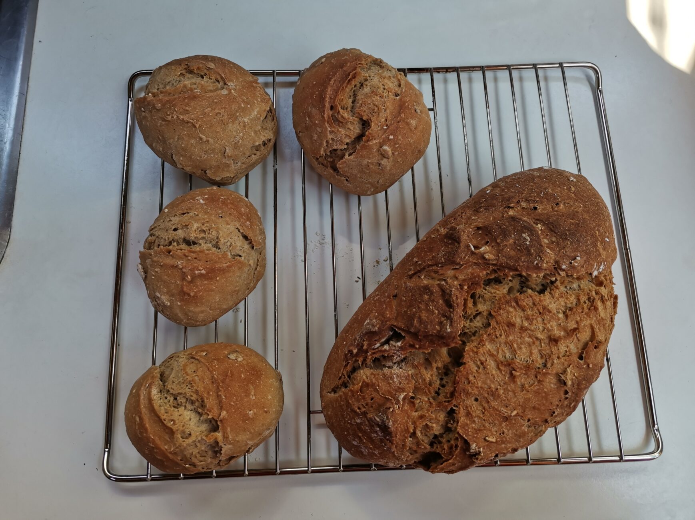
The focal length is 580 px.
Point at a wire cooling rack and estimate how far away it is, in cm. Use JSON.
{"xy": [382, 233], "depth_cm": 49.1}
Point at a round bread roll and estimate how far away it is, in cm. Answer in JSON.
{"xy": [203, 408], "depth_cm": 38.7}
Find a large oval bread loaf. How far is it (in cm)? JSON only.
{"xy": [479, 329], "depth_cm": 37.5}
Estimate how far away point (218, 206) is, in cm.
41.8
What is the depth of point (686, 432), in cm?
47.8
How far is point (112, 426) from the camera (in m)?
0.457
